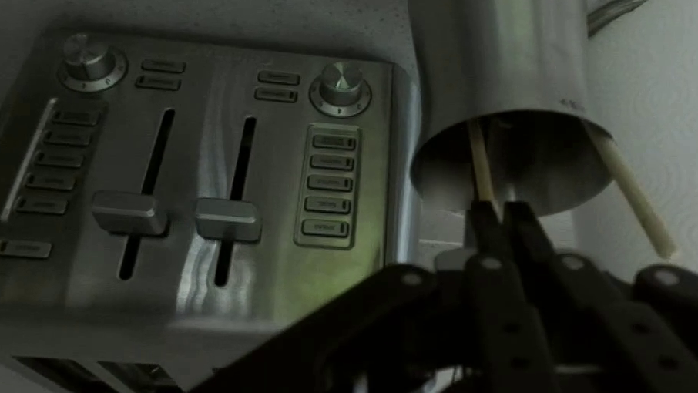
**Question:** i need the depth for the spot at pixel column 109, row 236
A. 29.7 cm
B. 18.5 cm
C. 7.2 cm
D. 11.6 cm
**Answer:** A. 29.7 cm

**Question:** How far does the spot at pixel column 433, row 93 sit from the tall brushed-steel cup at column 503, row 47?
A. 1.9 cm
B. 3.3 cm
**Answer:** B. 3.3 cm

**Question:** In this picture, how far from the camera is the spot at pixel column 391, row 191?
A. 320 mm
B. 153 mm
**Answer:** A. 320 mm

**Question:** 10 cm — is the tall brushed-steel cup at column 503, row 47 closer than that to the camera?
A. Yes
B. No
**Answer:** B. No

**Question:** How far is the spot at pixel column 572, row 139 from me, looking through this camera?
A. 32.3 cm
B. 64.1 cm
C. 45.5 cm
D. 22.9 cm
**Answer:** D. 22.9 cm

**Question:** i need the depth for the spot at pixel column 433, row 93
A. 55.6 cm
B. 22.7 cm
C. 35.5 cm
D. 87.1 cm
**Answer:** B. 22.7 cm

